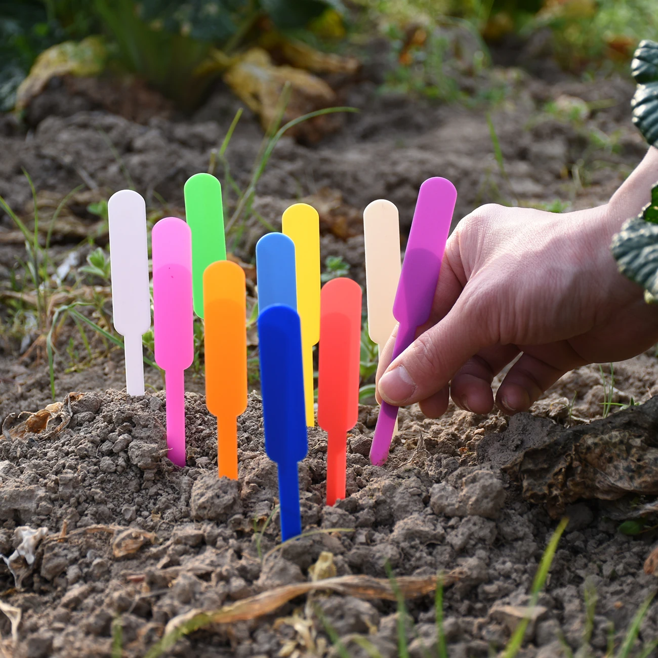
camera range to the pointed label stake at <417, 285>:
486 mm.
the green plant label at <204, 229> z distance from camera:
489 mm.
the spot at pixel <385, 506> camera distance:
459 mm.
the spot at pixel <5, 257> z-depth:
719 mm.
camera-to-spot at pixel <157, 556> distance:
437 mm.
